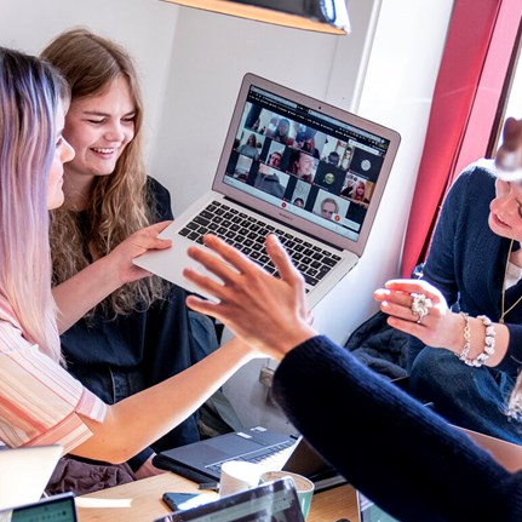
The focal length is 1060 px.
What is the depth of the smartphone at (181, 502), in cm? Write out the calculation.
Edges: (161, 501), (202, 501)
Physical span across the line of sight ~ 7.3 cm
Apparent span = 202 - 161 = 41 px
Distance from the camera = focal length * physical span / apparent span = 1060 * 7.3 / 41 = 188.7 cm
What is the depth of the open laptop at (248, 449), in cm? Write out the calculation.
Edges: (153, 464), (324, 462)
Physical span across the line of sight ~ 34.6 cm
Apparent span = sqrt((324 - 153)**2 + (464 - 462)**2) = 171 px
Distance from the camera = focal length * physical span / apparent span = 1060 * 34.6 / 171 = 214.5 cm
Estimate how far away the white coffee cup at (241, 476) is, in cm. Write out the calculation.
Edges: (218, 483), (265, 471)
Physical span across the line of sight ~ 8.5 cm
Apparent span = sqrt((265 - 218)**2 + (483 - 471)**2) = 49 px
Distance from the camera = focal length * physical span / apparent span = 1060 * 8.5 / 49 = 183.9 cm
